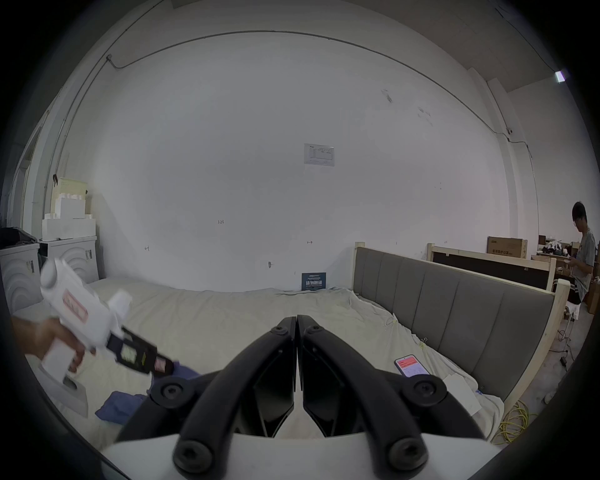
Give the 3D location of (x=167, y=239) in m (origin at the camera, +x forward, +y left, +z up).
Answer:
(1.054, 0.962, 0.007)

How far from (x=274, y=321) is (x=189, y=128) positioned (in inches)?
57.27

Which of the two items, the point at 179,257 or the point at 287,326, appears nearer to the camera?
the point at 287,326

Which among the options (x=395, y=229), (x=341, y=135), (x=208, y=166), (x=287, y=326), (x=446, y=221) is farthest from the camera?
(x=446, y=221)

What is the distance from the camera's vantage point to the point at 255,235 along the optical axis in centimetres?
115.6

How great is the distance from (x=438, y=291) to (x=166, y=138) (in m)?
1.88

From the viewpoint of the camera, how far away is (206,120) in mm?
1029

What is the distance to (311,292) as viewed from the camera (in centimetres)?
114.2

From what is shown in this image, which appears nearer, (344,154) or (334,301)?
(334,301)

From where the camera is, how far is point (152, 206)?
101.6cm

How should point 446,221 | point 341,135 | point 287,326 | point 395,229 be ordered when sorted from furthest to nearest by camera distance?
point 446,221 → point 395,229 → point 341,135 → point 287,326

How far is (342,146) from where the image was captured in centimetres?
120.6

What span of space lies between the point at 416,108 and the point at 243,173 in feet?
6.29

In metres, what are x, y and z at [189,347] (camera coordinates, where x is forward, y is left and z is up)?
(0.469, 0.387, -0.372)

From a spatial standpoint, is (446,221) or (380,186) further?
(446,221)

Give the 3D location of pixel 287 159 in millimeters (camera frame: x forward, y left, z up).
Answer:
(1153, 88, 566)

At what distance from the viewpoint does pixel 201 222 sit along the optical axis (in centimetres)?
109.1

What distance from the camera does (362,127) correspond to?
1.22 m

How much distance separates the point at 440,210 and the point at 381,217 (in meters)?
0.79

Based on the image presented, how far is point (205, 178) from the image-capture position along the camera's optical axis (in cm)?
107.4

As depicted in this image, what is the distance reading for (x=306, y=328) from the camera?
0.09 meters

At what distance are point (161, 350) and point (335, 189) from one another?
131.4 centimetres

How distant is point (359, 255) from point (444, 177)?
54.91 inches
